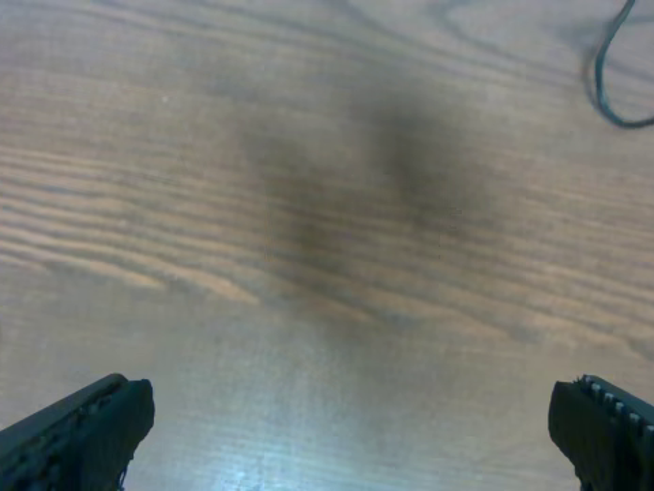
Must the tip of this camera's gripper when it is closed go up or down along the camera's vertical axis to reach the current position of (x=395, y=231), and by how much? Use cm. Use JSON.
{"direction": "up", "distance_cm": 4.4}

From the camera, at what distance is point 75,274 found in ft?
0.962

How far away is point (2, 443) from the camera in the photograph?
0.067 m

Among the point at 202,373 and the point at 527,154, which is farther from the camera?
the point at 527,154

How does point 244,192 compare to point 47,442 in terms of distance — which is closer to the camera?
point 47,442

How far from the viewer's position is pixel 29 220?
0.998 feet

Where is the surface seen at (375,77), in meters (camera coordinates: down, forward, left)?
(-0.128, 0.334, -0.037)

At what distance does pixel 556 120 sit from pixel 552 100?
0.018 meters

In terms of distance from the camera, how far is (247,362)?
0.277 meters

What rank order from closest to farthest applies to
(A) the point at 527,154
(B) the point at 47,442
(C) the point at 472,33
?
(B) the point at 47,442 < (A) the point at 527,154 < (C) the point at 472,33

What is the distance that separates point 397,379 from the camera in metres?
0.272

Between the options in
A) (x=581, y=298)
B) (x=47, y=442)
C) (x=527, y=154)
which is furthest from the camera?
(x=527, y=154)

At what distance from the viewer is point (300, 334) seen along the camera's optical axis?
28.1 cm

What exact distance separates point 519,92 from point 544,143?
4.6 centimetres

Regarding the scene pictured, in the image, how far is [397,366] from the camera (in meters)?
0.275

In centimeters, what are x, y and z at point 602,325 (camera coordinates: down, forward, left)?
(5.3, 28.0, -18.2)

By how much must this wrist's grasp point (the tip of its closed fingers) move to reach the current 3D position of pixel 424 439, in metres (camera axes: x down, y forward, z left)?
(0.083, 0.168, -0.054)

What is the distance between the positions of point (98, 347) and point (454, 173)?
26.0 cm

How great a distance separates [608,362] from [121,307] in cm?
31.4

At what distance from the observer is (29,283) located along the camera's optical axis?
29.2cm

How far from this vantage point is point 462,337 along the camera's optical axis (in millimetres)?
279

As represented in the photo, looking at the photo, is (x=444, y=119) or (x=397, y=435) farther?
(x=444, y=119)

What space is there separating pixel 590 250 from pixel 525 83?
13.7cm

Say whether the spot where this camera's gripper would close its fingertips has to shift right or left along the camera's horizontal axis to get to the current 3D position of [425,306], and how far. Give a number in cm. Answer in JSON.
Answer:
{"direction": "right", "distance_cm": 5.9}

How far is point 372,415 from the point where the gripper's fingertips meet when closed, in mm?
187

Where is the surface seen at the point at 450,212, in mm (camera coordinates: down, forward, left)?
(-23, 303, -86)
